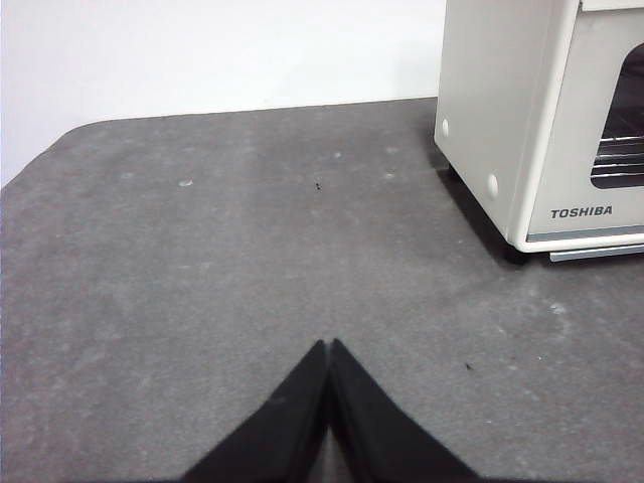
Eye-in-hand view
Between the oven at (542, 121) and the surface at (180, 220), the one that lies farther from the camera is the surface at (180, 220).
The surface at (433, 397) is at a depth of 0.251 m.
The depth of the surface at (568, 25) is 0.236 m.
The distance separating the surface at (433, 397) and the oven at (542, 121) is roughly 0.170 m.
